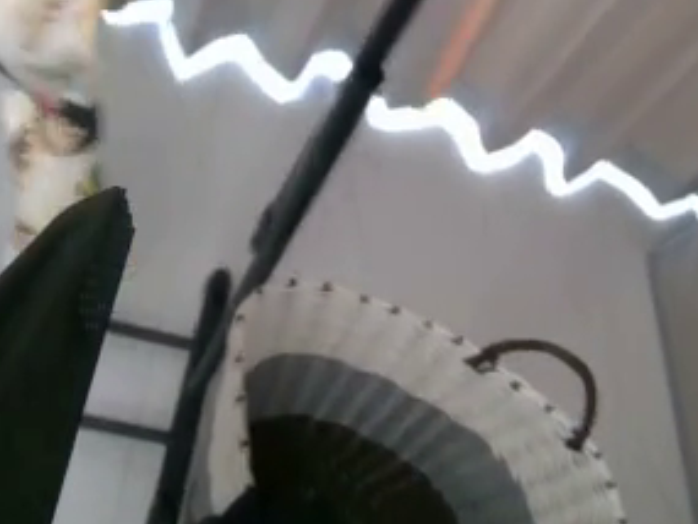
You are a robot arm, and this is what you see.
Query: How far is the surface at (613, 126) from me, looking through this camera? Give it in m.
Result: 1.43 meters
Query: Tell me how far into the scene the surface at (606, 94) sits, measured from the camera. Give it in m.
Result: 1.35 meters
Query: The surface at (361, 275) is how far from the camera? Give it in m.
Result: 1.36 meters
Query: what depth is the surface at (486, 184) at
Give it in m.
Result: 1.52 meters
